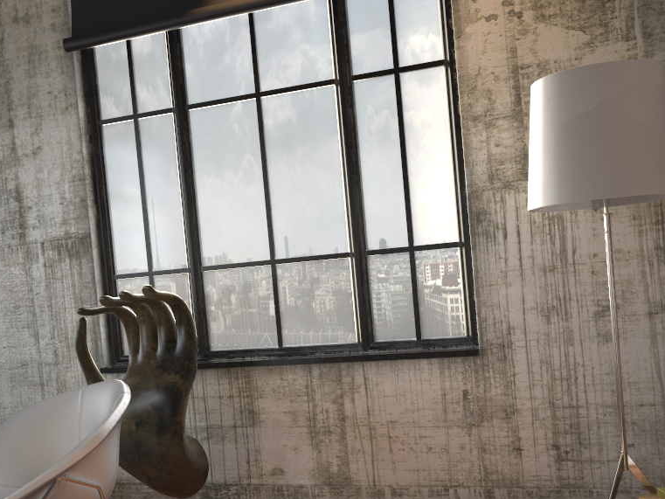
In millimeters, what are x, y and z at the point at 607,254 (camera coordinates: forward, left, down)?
(3526, -1253, 25)

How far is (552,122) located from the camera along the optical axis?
339 centimetres

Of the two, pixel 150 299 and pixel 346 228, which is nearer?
pixel 150 299

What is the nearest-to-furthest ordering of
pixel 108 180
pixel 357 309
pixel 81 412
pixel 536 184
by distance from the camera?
pixel 536 184 < pixel 81 412 < pixel 357 309 < pixel 108 180

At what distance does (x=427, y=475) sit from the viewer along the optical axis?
4405 millimetres

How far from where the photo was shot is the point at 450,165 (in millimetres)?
4479

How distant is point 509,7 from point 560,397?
6.97ft

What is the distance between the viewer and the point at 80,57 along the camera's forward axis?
5.29 metres

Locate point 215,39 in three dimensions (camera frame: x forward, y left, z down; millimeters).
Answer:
(4984, 736, -1314)

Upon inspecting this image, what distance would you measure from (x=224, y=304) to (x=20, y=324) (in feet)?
5.06

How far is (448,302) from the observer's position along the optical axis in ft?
14.7

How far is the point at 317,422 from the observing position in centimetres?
464

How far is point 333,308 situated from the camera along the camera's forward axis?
15.5ft

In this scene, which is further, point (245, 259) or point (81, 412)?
point (245, 259)

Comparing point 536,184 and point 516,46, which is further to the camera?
point 516,46

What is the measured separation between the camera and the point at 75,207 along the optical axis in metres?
5.22

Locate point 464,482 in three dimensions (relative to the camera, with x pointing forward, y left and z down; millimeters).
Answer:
(4332, -753, 1330)

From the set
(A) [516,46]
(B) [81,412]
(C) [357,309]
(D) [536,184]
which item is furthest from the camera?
(C) [357,309]

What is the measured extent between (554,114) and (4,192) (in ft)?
12.5

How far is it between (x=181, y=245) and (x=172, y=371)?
3.31 feet

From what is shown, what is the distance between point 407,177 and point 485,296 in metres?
0.83

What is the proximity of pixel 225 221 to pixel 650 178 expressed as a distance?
105 inches

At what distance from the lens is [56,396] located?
3.96 m
